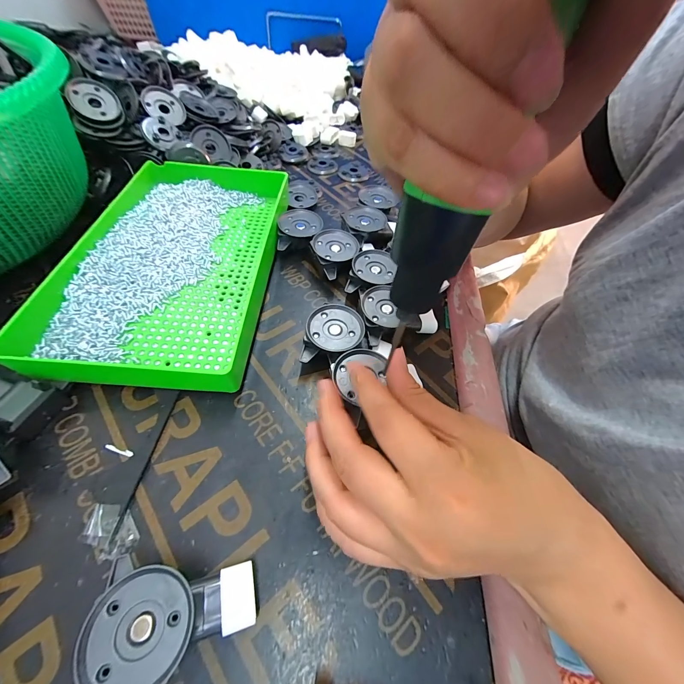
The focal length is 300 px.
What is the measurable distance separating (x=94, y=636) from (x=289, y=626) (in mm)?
83

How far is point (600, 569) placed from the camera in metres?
0.131

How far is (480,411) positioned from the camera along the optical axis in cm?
21.0

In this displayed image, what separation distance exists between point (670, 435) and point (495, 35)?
0.202 metres

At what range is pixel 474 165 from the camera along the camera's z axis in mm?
85

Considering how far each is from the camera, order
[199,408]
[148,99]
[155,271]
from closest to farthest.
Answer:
[199,408] → [155,271] → [148,99]

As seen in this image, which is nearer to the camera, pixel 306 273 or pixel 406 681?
pixel 406 681

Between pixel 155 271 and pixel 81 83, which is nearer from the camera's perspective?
pixel 155 271

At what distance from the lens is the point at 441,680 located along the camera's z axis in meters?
0.142

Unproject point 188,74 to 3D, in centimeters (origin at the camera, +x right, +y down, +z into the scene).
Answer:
(-20.4, -35.6, 39.4)

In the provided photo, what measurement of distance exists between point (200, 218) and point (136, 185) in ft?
0.257

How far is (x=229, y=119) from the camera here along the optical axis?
38.8 centimetres

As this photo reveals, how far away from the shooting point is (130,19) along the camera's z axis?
64.0 centimetres

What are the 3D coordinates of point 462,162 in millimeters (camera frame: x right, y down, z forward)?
(34, -51, 85)

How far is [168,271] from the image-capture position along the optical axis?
0.254 meters

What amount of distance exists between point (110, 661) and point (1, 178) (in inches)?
11.67

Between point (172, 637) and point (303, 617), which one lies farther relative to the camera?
point (303, 617)

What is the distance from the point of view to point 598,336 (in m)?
0.198

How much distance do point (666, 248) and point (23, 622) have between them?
1.257 ft

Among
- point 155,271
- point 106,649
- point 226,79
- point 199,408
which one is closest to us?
point 106,649

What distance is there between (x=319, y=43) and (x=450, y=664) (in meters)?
0.845

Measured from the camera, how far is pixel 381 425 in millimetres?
137

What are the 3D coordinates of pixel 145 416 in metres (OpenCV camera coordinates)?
(-0.134, 0.051, 0.202)
